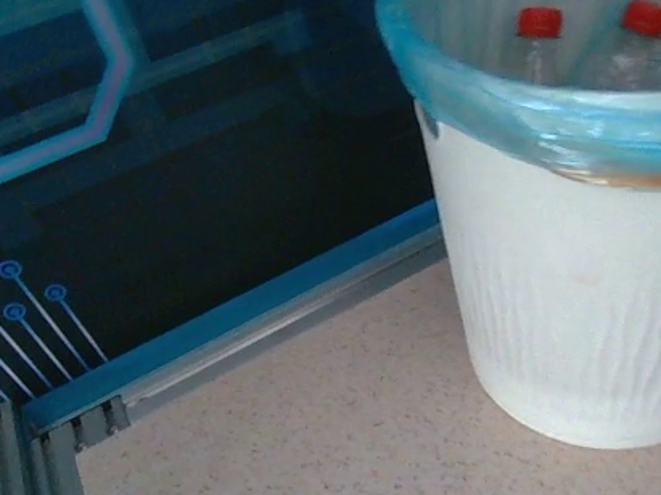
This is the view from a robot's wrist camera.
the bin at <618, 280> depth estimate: 31.4 cm
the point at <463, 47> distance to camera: 43.6 cm
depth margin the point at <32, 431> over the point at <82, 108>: 8.4 cm
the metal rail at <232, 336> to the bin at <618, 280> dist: 41.4 cm
